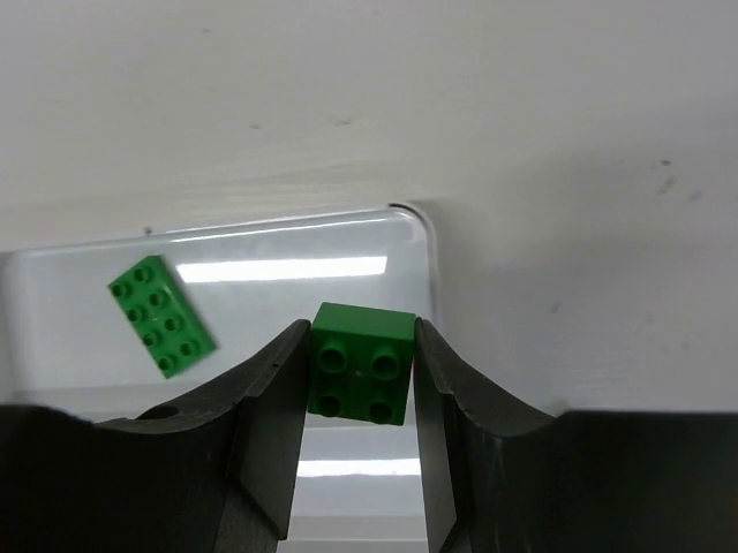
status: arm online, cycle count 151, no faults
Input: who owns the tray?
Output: I can't tell who owns it from the photo.
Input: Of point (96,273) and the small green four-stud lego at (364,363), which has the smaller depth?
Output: The small green four-stud lego at (364,363), I think.
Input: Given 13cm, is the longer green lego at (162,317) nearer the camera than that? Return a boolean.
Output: false
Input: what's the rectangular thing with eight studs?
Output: A green toy building brick.
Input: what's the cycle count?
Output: 151 cycles
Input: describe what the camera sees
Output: A black gripper holds a small green four-stud brick above a clear or pale tray with a longer green brick in it, on a light, marked surface.
